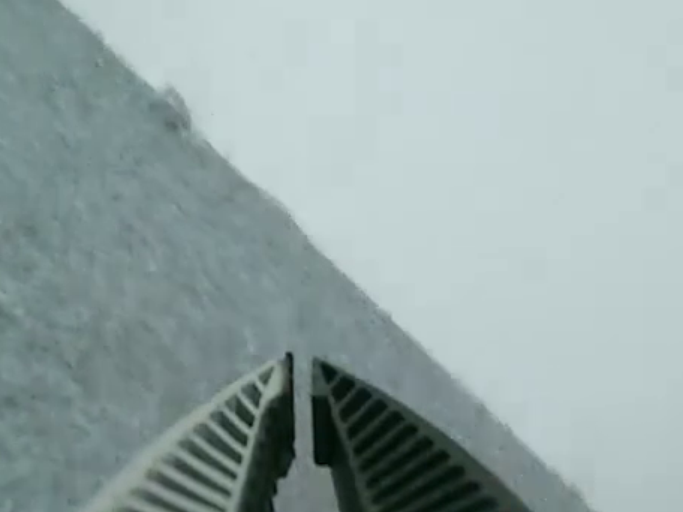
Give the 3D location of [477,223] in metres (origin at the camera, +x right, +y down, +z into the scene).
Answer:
(0.094, -0.022, 0.467)

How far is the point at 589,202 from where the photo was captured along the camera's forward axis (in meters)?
0.436

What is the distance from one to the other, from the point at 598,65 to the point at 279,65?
20.5cm

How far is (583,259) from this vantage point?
0.450 metres

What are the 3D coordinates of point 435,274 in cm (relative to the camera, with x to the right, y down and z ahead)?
(6.8, 1.4, 48.6)

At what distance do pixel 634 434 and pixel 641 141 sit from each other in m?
0.212

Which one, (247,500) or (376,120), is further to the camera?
(376,120)

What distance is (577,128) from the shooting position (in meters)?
0.424

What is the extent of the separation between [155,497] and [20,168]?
249 mm

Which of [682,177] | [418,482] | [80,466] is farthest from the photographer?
[682,177]

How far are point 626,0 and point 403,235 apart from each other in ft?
0.658

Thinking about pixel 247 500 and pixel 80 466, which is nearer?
pixel 247 500

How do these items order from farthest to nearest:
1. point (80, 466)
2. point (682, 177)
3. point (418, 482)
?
point (682, 177) > point (80, 466) > point (418, 482)

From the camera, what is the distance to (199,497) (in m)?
0.091

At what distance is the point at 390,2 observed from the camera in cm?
43.1

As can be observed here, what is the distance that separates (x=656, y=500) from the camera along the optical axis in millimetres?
488

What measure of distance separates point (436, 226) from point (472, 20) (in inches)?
5.37

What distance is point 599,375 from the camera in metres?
0.472

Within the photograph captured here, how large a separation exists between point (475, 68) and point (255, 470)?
14.77 inches

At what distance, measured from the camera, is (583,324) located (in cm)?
46.4

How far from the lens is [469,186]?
18.07 inches

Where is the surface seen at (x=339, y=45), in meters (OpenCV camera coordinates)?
(-0.001, -0.136, 0.449)

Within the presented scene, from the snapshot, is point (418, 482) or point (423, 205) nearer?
point (418, 482)
